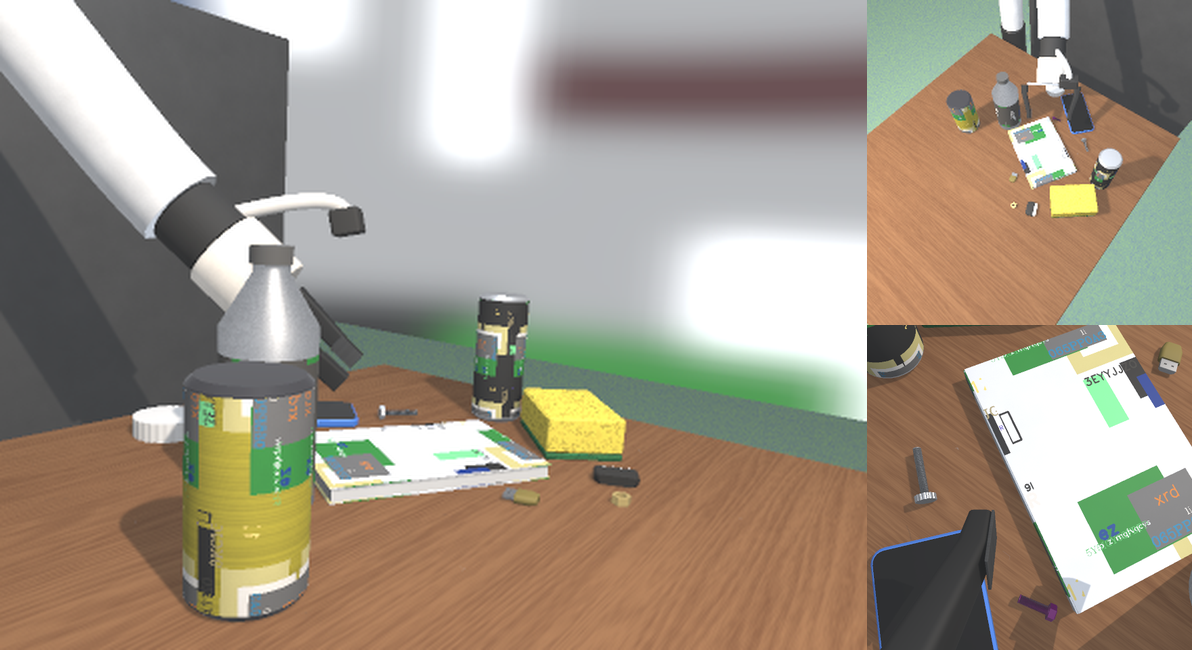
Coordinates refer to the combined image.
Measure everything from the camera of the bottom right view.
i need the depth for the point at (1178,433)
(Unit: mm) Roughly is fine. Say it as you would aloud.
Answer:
One hundred ninety-five millimetres
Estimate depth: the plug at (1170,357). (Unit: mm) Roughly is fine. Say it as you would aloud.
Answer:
Two hundred sixteen millimetres
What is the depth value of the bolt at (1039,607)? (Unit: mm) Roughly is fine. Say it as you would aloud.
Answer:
One hundred sixty-seven millimetres
